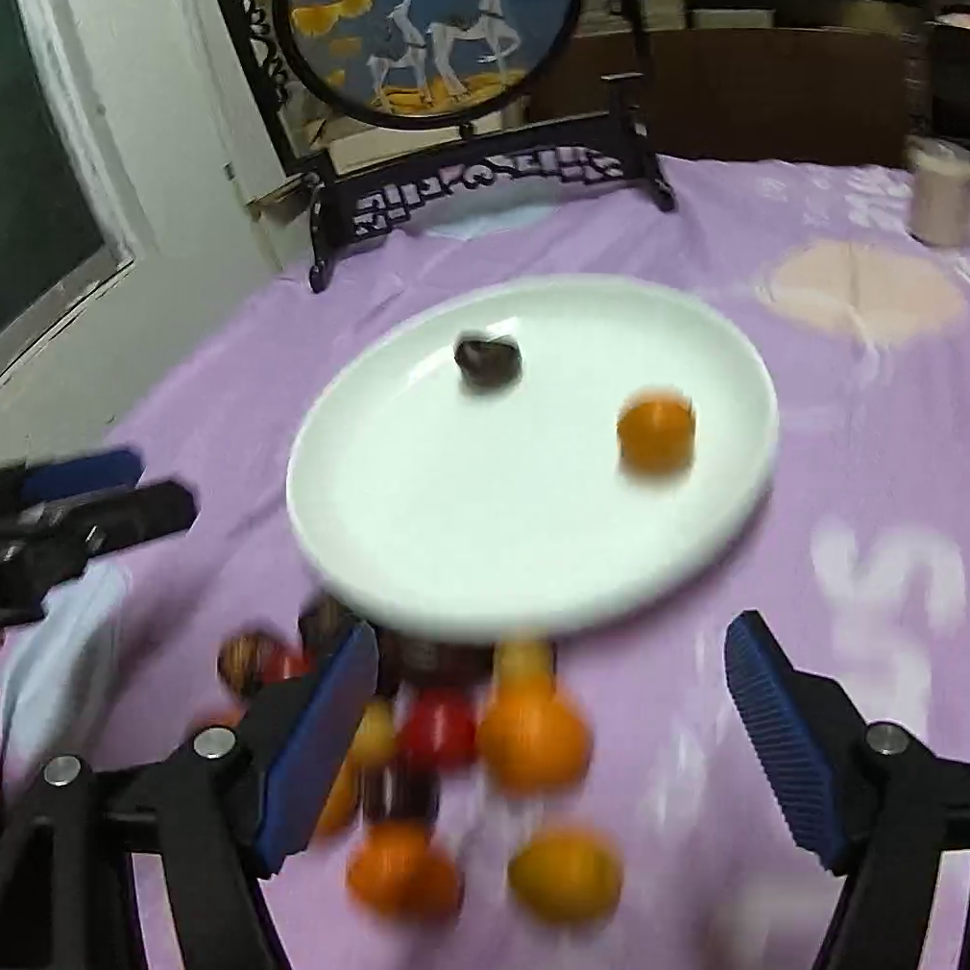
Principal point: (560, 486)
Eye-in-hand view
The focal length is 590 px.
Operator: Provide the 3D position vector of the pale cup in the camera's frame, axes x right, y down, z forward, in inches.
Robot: (12.9, -9.2, 15.0)
